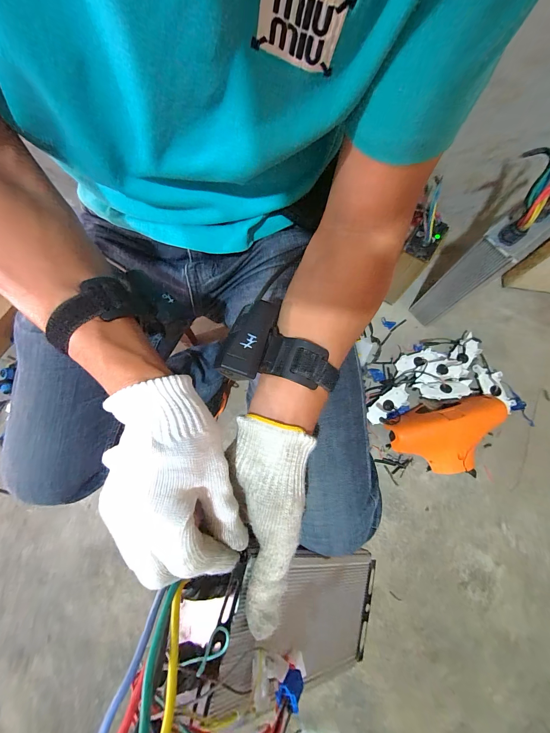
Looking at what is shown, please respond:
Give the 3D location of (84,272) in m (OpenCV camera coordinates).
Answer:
(-0.144, -0.071, 0.212)

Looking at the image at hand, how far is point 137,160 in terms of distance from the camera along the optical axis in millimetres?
214

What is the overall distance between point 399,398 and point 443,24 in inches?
27.85

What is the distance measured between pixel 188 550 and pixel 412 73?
1.008 ft

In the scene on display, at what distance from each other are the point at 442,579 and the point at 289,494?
0.676m

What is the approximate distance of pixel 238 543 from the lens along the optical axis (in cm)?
20.9

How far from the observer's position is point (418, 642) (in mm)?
607

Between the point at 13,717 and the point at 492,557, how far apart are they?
3.582 feet

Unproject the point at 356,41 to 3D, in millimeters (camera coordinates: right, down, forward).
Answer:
(44, -176, 151)

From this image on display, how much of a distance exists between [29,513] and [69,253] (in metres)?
0.800

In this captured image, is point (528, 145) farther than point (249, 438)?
Yes

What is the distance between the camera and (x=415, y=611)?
63.1 centimetres

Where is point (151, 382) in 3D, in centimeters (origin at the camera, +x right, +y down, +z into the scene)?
(-8.9, 1.2, 20.3)

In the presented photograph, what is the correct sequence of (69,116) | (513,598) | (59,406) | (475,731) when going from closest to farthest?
(69,116) → (59,406) → (475,731) → (513,598)

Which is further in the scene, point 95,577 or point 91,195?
point 95,577

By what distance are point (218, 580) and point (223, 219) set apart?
12.80 inches

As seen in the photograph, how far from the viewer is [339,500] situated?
25.5 centimetres

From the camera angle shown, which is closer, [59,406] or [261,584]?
[261,584]

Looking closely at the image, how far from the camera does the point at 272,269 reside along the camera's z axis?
0.318m

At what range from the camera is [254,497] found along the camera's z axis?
21.9 cm

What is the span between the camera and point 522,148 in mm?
566

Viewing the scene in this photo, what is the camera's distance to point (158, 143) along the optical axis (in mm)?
198

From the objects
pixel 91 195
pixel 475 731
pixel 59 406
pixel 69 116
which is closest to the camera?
pixel 69 116
